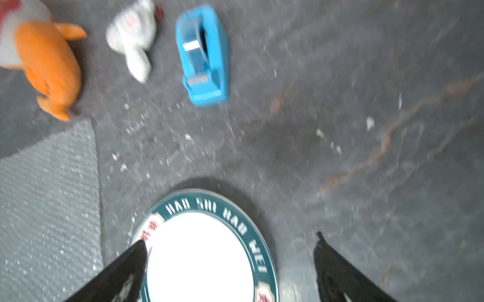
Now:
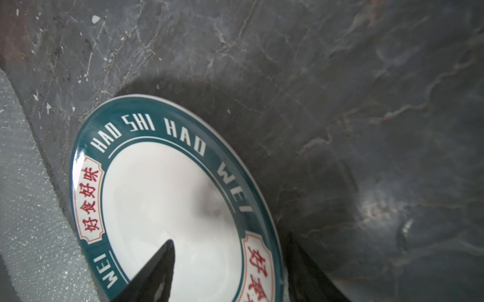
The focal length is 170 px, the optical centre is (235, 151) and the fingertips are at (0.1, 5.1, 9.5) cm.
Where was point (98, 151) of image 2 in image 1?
[166, 211]
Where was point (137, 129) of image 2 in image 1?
[202, 207]
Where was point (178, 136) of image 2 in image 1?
[230, 219]
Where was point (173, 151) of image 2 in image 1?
[223, 226]
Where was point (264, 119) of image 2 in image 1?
[275, 221]
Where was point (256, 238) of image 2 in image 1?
[264, 289]
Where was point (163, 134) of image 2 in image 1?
[219, 215]
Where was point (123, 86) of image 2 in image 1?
[195, 177]
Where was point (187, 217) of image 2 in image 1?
[218, 263]
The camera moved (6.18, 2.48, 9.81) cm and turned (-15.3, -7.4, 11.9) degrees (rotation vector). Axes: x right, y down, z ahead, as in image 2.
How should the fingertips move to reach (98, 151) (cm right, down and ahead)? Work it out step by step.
Same point in image 1: (166, 211)
Lens distortion: small
With the camera's turn undone = (166, 211) rotated by (15.3, 7.4, -11.9) degrees = (202, 172)
Parallax in x = 202 - 98 = 104 px
Pixels from centre = 202 - 235 = -33 px
Depth = (focal length · move right - pixels from centre · move ahead) / parallax = (170 · 6.18 - (-33) · 9.81) / 104 = (1050.6 - (-323.73)) / 104 = 1374.33 / 104 = 13.2 cm
Right of the camera = (x - centre x) · depth / focal length = (98 - 235) · 13.2 / 170 = -10.6 cm
Down from the camera = (y - centre y) · depth / focal length = (151 - 151) · 13.2 / 170 = 0.0 cm
Offset = (right, down, depth) - fingertips = (-10.6, 0.0, 13.2) - (0.1, 5.1, 9.5) = (-10.7, -5.1, 3.7) cm
Would the fingertips close on that exact spot? no
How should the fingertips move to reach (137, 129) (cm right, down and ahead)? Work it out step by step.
Same point in image 1: (202, 207)
Lens distortion: small
With the camera's turn undone = (202, 207) rotated by (15.3, 7.4, -11.9) degrees = (232, 163)
Parallax in x = 232 - 137 = 95 px
Pixels from centre = 232 - 235 = -3 px
Depth = (focal length · move right - pixels from centre · move ahead) / parallax = (170 · 6.18 - (-3) · 9.81) / 95 = (1050.6 - (-29.43)) / 95 = 1080.03 / 95 = 11.4 cm
Right of the camera = (x - centre x) · depth / focal length = (137 - 235) · 11.4 / 170 = -6.6 cm
Down from the camera = (y - centre y) · depth / focal length = (129 - 151) · 11.4 / 170 = -1.5 cm
Offset = (right, down, depth) - fingertips = (-6.6, -1.5, 11.4) - (0.1, 5.1, 9.5) = (-6.7, -6.6, 1.9) cm
Would the fingertips close on that exact spot? no
